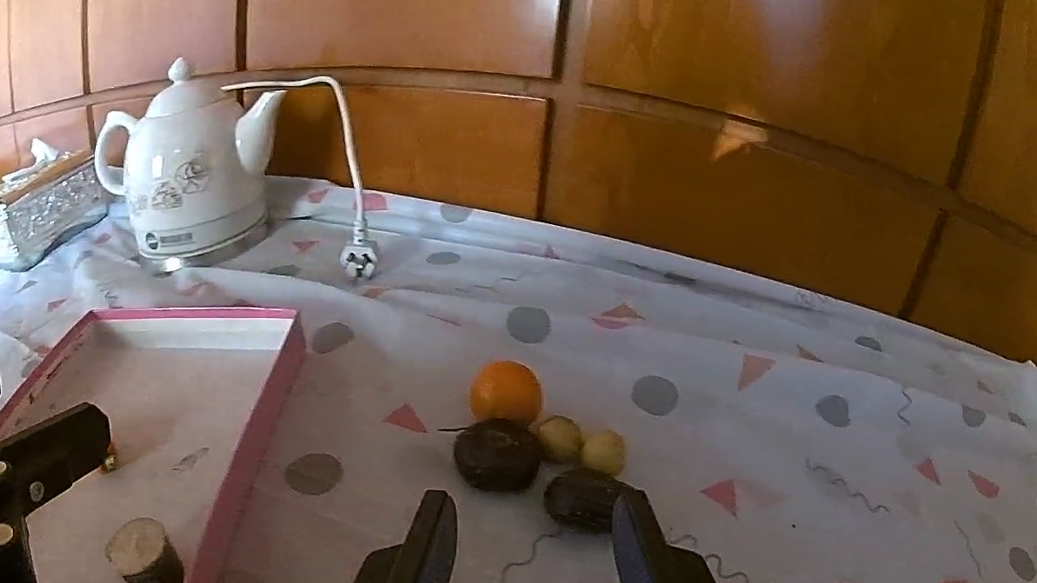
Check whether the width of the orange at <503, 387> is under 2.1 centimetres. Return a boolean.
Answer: false
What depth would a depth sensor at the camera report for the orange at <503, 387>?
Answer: 28.4 centimetres or so.
